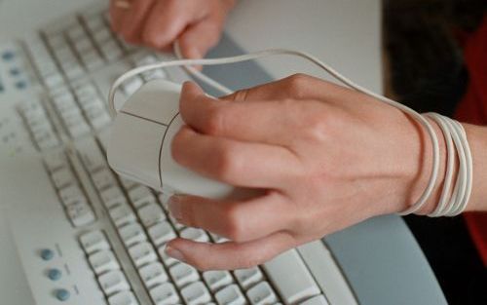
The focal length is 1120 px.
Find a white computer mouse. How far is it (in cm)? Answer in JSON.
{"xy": [155, 143], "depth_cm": 61.9}
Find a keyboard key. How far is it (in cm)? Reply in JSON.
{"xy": [291, 277], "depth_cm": 63.7}
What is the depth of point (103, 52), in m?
0.778
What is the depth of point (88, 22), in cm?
80.1
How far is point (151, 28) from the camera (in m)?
0.756
